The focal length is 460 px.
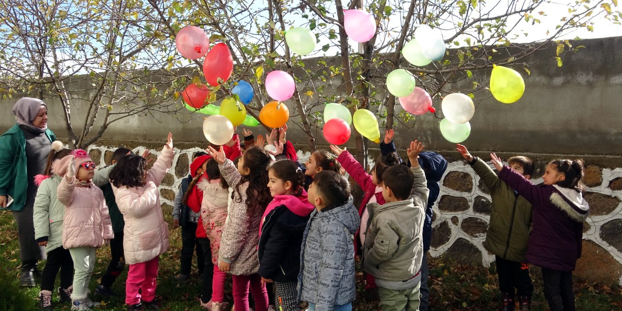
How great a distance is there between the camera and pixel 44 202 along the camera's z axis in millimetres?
3881

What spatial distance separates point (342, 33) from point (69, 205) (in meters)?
2.60

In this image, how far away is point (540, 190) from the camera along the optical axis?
131 inches

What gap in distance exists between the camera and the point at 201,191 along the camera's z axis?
13.8ft

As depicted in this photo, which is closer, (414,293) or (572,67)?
(414,293)

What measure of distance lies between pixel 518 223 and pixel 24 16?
523 centimetres

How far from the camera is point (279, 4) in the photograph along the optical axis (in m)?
3.43

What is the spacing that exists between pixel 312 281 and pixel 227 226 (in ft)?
2.96

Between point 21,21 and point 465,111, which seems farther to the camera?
point 21,21

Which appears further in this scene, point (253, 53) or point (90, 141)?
point (90, 141)

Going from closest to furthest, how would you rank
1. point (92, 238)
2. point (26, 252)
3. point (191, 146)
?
point (92, 238), point (26, 252), point (191, 146)

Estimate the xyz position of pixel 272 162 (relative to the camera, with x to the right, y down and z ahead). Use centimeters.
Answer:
(-28, 5, 333)

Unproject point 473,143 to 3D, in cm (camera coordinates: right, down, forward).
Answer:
(164, -13, 462)

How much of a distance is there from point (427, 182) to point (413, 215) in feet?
2.57

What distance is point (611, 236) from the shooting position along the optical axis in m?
3.99

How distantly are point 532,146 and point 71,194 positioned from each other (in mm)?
4129

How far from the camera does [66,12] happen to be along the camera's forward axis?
12.9 feet

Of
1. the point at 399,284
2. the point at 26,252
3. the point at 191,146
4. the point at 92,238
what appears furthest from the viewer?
the point at 191,146

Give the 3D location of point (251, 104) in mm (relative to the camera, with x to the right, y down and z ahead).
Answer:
(-593, -511, 4562)

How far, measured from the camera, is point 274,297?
4.03 meters

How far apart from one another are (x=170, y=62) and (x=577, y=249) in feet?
11.4

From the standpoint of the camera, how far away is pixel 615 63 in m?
4.02

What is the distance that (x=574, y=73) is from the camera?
13.8 ft
